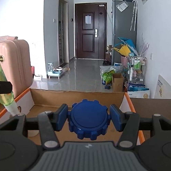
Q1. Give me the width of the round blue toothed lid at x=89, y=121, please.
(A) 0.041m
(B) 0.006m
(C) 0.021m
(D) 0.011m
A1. (A) 0.041m

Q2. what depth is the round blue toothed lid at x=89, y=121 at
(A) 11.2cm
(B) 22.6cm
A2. (A) 11.2cm

